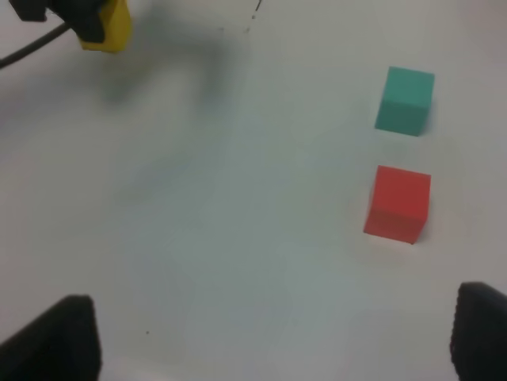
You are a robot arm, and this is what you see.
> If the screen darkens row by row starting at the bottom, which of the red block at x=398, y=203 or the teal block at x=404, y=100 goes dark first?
The red block
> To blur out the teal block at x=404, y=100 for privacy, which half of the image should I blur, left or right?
Right
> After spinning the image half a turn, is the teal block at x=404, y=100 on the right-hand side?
No
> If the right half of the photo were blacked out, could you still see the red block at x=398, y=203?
No
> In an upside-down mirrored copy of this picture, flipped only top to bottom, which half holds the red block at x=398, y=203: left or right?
Right
